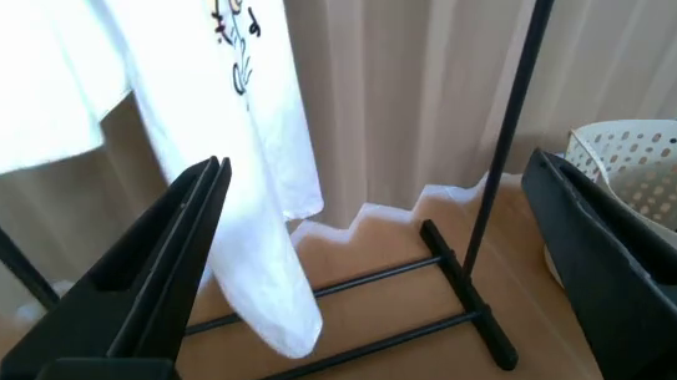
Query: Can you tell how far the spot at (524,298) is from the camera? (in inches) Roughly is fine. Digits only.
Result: 38
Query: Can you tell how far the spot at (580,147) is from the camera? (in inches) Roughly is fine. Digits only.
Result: 31
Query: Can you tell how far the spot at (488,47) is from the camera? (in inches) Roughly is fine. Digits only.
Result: 36
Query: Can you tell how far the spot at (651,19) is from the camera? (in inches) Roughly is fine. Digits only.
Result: 40
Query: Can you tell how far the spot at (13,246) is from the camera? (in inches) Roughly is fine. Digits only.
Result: 21
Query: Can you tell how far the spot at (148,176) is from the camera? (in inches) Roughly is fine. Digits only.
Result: 33
